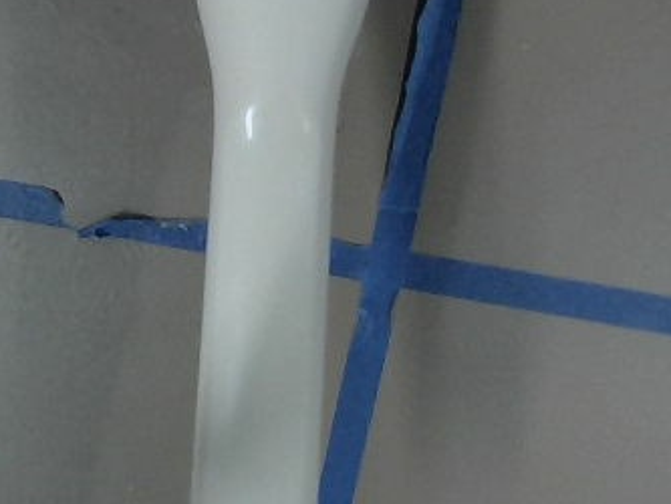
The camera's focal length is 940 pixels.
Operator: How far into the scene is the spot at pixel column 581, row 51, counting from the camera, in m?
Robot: About 0.23 m.
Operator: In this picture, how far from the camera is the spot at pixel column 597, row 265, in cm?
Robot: Maybe 24 cm.
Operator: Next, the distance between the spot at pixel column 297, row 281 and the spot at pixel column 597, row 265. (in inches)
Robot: Close to 4 in.
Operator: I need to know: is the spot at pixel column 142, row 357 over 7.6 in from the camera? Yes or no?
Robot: Yes
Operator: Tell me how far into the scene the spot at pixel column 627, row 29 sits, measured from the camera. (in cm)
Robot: About 23 cm.
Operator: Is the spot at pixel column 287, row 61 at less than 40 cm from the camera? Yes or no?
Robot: Yes
